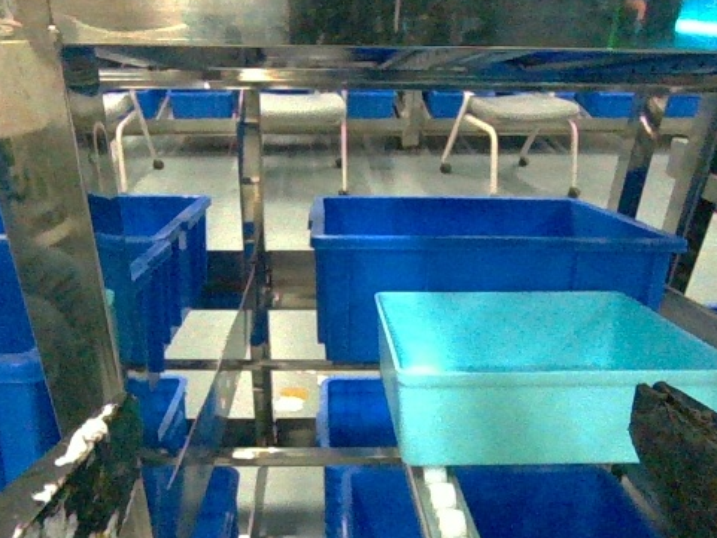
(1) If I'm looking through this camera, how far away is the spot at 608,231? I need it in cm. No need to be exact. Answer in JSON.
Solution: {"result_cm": 99}
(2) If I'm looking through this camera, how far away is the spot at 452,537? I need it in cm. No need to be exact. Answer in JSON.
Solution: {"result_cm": 49}
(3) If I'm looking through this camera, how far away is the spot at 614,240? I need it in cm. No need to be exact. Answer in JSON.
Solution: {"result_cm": 79}
